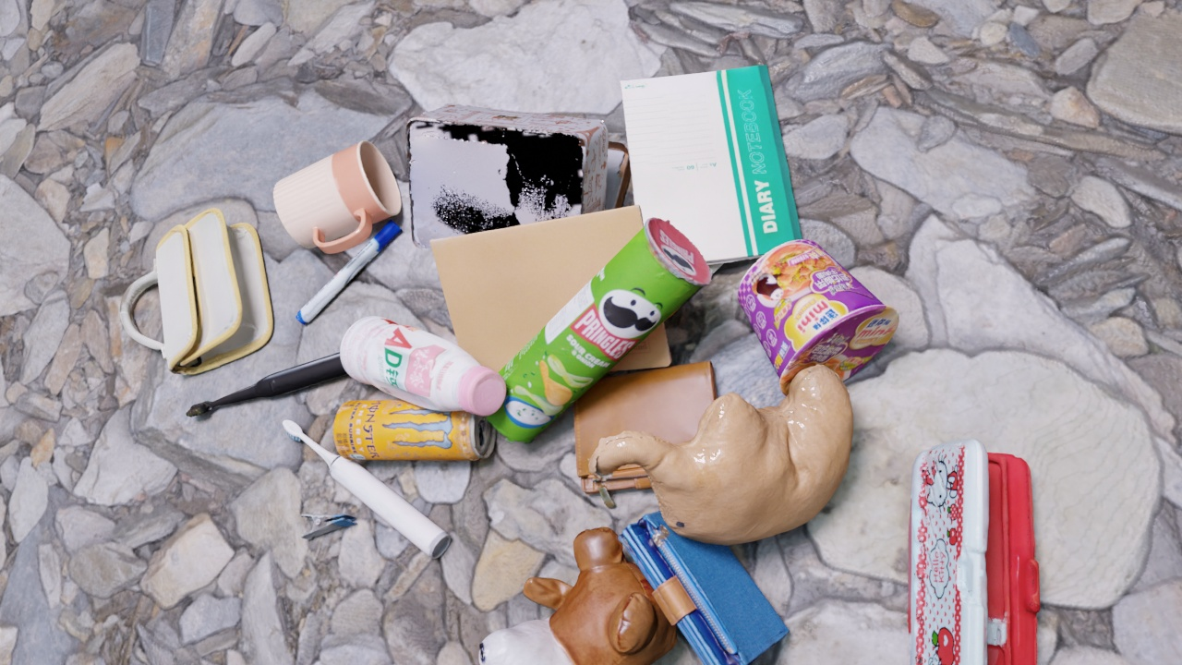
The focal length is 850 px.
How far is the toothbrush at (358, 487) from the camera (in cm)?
82.0
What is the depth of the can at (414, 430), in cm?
80.3
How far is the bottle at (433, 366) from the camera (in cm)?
77.9
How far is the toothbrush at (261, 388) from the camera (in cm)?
87.9
